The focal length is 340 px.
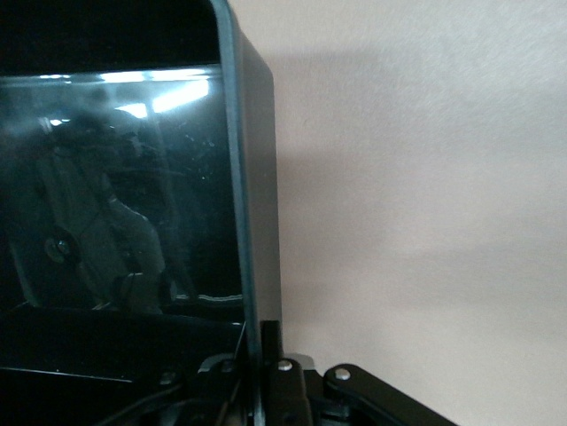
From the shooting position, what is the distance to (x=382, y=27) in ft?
0.599

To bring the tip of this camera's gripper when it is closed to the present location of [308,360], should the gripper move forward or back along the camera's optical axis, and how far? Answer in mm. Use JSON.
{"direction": "forward", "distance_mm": 76}

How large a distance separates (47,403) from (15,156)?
170mm

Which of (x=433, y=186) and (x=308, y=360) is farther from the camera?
(x=308, y=360)

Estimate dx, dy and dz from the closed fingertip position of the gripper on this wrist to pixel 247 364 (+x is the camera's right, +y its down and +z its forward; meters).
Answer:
(-0.003, -0.006, -0.041)

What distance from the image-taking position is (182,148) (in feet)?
0.723

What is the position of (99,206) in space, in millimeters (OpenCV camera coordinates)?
(-132, -6, 242)

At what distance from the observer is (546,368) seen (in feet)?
0.717

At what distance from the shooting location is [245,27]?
19.2 cm

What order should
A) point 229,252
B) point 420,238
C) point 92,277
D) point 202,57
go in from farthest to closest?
point 92,277
point 229,252
point 420,238
point 202,57

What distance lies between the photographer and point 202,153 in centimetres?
21.9

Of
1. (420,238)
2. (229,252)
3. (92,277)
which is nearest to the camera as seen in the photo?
(420,238)

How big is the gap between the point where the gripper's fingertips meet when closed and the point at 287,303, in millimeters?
69

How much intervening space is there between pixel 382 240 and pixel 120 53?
18.4 centimetres

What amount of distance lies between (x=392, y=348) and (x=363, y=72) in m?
0.177

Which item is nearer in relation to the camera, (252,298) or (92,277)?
(252,298)

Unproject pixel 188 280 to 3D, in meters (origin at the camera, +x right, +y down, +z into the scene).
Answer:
(-0.071, 0.049, 0.251)

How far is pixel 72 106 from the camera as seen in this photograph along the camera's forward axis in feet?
0.728

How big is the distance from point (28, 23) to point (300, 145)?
138 millimetres

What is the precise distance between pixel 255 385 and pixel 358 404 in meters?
0.041

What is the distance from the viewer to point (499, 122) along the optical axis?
18.6 centimetres

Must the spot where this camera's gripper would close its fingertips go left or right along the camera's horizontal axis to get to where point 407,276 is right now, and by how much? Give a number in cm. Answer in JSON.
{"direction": "right", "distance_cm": 8.8}

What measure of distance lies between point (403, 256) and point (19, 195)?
273 millimetres

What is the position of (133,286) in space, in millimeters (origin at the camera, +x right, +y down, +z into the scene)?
(-116, 55, 260)

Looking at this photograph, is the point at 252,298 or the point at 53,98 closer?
the point at 252,298

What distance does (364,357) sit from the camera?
236mm

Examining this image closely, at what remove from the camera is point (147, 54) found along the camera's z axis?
185 mm
